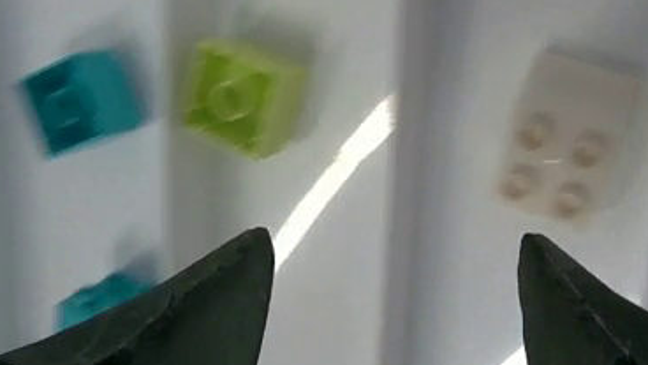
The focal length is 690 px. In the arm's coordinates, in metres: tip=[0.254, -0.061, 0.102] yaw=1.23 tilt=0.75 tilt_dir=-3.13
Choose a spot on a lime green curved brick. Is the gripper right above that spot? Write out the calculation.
Lime green curved brick: at (245, 94)
Where the gripper would land: (481, 174)
Offset right in the image ≈ -0.075 m
Offset up in the image ≈ 0.026 m
Image right, in the arm's axes = (cos(yaw), sin(yaw)) = (cos(1.23), sin(1.23)) = (0.334, 0.942)
Image up, in the arm's axes = (-sin(yaw), cos(yaw)) = (-0.942, 0.334)
Move = offset right × image right + offset up × image up = -0.075 × (0.334, 0.942) + 0.026 × (-0.942, 0.334) = (-0.050, -0.062) m
New position = tip + move = (0.254, -0.061) + (-0.050, -0.062) = (0.204, -0.123) m
Length of the move = √((-0.050)² + (-0.062)²) = 0.080 m
Lined up (within 0.02 m)? 0.080 ≥ 0.02, so no
